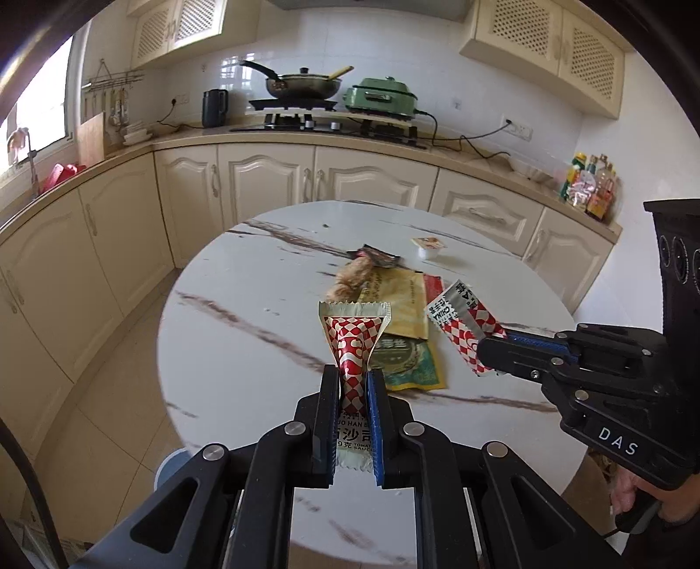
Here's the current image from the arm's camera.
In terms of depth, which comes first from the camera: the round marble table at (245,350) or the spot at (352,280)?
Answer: The round marble table, it seems.
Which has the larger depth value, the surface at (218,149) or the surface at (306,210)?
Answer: My answer is the surface at (218,149).
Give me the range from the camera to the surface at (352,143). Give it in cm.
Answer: 81.6 centimeters from the camera.
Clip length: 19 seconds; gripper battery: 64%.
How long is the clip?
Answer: 19 seconds.
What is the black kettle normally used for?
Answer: Boiling water.
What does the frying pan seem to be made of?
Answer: It seems to be made of metal.
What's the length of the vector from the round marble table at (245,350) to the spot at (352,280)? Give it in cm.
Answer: approx 13.8 centimeters
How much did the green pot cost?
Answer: I can't tell its price from the photo.
